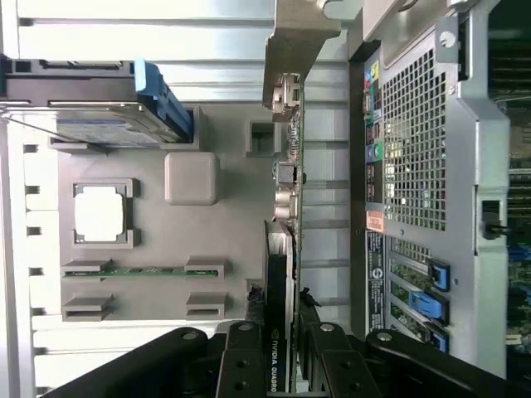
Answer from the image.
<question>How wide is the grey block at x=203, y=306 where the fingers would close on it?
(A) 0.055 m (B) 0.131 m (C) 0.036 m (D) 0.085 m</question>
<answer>C</answer>
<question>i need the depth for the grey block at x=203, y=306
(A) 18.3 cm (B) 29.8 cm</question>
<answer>B</answer>
